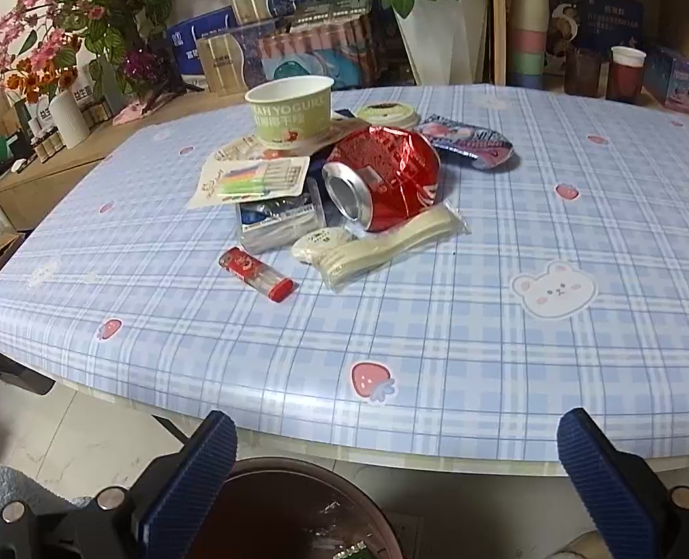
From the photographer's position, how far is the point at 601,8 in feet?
1.95

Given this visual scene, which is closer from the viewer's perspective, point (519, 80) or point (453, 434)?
point (453, 434)

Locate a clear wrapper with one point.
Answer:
(392, 247)

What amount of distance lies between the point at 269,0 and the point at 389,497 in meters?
1.07

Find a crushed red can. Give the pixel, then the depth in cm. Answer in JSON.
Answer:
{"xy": [383, 186], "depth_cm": 34.3}

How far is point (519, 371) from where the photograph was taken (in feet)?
0.76

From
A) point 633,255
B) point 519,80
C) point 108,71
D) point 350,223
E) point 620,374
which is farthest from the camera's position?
point 108,71

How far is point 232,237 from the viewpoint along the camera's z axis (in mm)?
395

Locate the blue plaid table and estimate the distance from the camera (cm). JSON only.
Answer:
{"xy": [627, 225], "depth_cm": 30.6}

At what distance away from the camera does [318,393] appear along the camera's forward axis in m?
0.25

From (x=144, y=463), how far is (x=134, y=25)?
1189 millimetres

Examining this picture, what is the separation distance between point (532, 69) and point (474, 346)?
0.58 metres

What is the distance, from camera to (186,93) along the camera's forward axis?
107.0 cm

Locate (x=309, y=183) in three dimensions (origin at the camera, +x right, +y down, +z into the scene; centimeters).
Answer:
(-3.3, -8.9, 36.4)

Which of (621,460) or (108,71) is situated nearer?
(621,460)

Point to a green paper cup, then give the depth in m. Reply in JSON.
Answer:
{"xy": [289, 111], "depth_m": 0.343}

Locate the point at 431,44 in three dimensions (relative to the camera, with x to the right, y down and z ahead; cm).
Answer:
(13.5, -40.5, 59.2)

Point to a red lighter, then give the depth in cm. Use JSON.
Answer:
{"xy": [256, 273], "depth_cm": 33.3}

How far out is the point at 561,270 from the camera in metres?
0.28

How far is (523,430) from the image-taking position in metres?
0.21

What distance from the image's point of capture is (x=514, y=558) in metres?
0.50

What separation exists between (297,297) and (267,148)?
0.637ft
